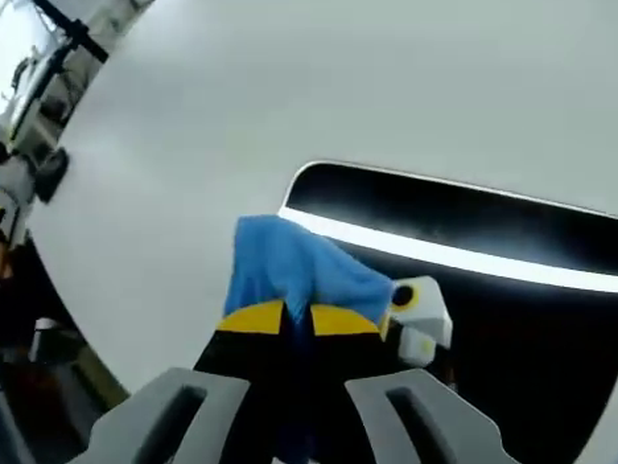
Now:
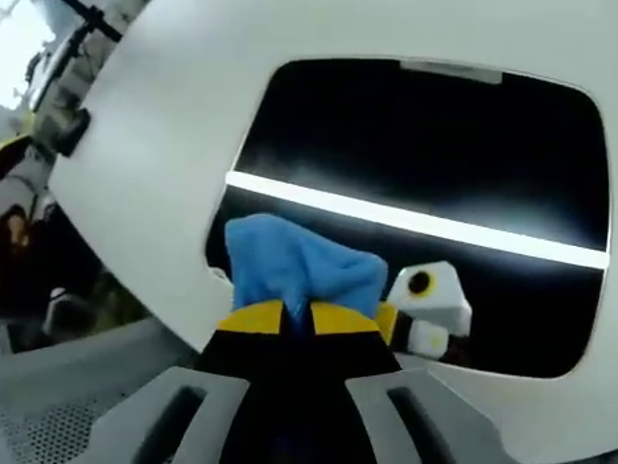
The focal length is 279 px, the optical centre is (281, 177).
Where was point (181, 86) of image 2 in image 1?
[172, 152]
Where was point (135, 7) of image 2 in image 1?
[125, 15]
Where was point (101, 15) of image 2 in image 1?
[85, 30]
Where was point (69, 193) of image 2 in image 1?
[50, 247]
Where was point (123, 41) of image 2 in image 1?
[108, 63]
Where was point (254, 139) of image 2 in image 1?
hidden
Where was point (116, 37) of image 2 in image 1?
[102, 56]
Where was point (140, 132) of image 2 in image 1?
[125, 203]
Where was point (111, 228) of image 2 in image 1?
[101, 313]
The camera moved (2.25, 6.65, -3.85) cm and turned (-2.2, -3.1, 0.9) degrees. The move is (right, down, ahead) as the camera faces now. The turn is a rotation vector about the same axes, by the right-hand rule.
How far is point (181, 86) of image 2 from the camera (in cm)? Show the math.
Match in image 1: (172, 152)
Lens distortion: too large to triangulate
Depth ≈ 27.0 cm
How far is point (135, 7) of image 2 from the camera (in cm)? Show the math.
Match in image 1: (125, 15)
Lens distortion: too large to triangulate
Depth ≈ 356.9 cm
